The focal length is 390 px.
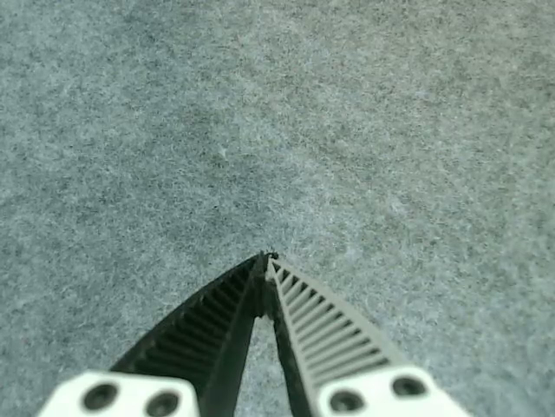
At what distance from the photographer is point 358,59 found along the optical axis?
0.21m

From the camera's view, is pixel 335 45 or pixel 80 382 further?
pixel 335 45

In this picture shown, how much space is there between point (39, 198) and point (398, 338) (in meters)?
0.18

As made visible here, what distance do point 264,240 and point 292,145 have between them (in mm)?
50

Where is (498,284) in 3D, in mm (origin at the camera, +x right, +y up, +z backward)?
(100, -35, -178)

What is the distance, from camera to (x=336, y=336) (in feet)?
0.30

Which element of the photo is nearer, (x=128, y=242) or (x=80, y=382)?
(x=80, y=382)

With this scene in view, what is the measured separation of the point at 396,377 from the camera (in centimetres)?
7.5

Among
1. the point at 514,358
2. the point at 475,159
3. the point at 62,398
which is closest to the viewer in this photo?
the point at 62,398

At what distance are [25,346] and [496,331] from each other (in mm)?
204

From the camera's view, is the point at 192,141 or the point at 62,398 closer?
the point at 62,398

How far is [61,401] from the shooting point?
70 millimetres

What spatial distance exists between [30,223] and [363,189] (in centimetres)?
15.8

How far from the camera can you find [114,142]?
0.641ft

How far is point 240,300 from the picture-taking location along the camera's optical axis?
0.355ft

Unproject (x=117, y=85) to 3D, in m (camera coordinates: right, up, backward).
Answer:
(-0.083, 0.063, -0.204)

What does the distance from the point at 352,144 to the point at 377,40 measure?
0.07 metres

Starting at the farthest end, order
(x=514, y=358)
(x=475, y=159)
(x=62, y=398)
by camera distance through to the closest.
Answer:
(x=475, y=159) → (x=514, y=358) → (x=62, y=398)

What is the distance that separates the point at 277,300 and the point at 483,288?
11.6cm

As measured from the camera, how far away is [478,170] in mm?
194

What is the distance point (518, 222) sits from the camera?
7.34 inches

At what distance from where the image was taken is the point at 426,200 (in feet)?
0.62

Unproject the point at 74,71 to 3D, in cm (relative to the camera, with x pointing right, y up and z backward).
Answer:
(-10.7, 7.1, -20.7)
